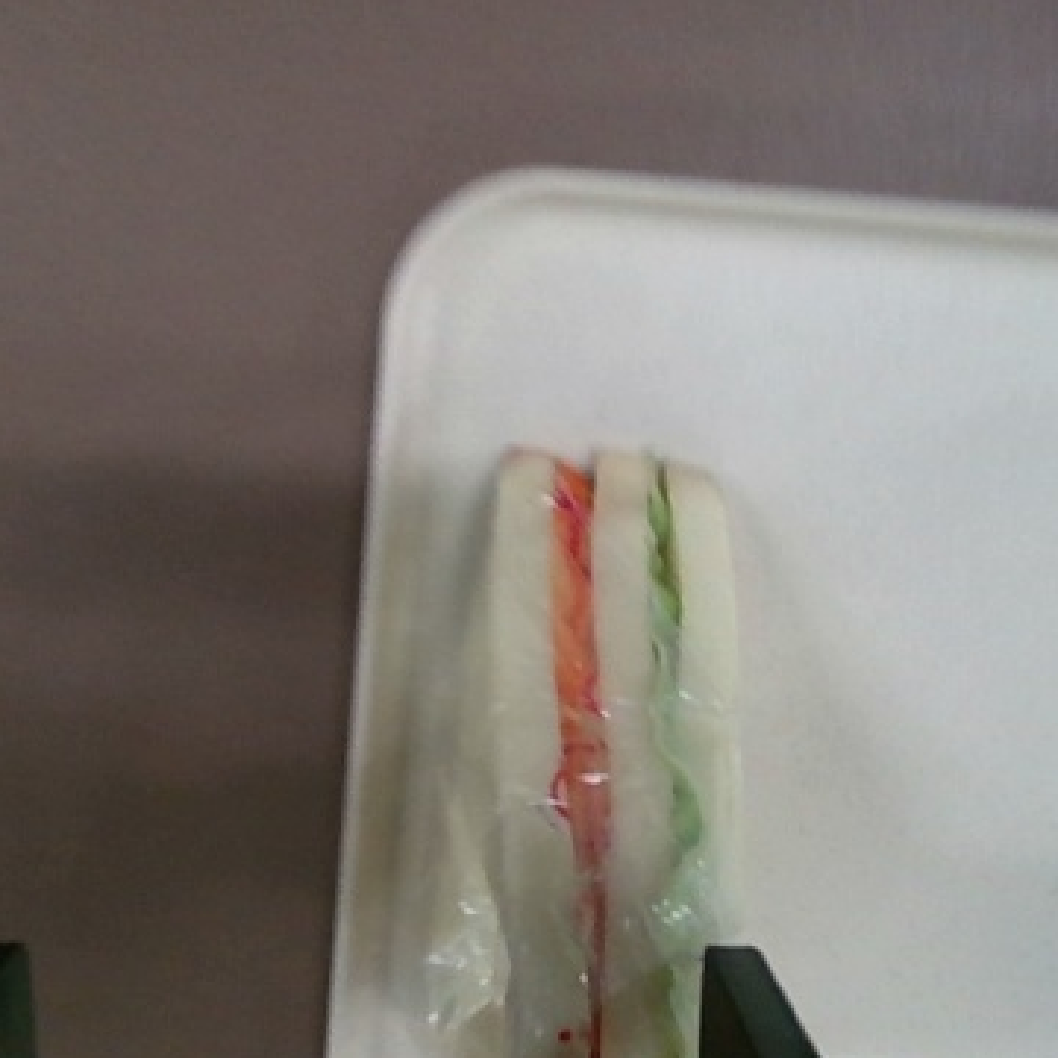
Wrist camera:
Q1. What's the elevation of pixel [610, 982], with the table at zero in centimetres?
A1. 8.6 cm

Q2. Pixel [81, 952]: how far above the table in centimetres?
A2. 0.0 cm

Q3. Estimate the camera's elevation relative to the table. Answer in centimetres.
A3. 26.0 cm

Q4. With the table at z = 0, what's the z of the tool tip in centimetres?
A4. 11.7 cm

